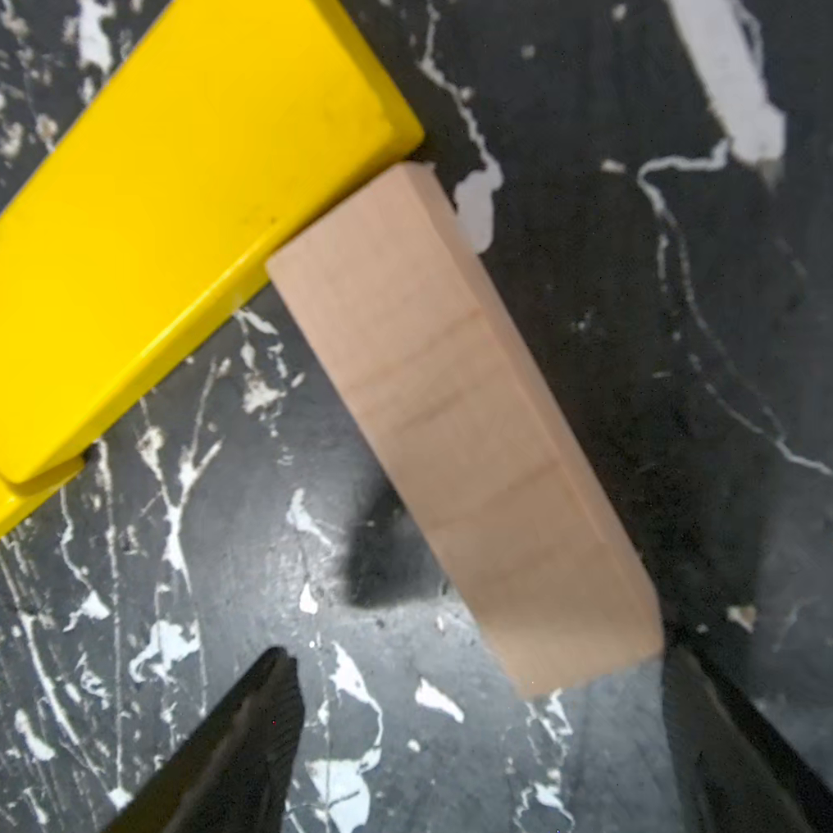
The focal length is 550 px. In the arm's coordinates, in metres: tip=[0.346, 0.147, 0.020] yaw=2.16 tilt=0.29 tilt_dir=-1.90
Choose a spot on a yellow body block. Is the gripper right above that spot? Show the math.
Yellow body block: at (253, 111)
Going straight down, the gripper lands at: (497, 635)
Error right in the picture ≈ -0.029 m
Error up in the picture ≈ 0.084 m
Picture right, in the arm's axes = (cos(yaw), sin(yaw)) = (cos(2.16), sin(2.16)) = (-0.556, 0.831)
Picture up, in the arm's axes = (-sin(yaw), cos(yaw)) = (-0.831, -0.556)
Move = error right × picture right + error up × picture up = -0.029 × (-0.556, 0.831) + 0.084 × (-0.831, -0.556) = (-0.054, -0.071) m
Target = tip + move = (0.346, 0.147) + (-0.054, -0.071) = (0.292, 0.076) m
Distance to move = √((-0.054)² + (-0.071)²) = 0.089 m
Lined up (within 0.02 m)? 0.089 ≥ 0.02, so no
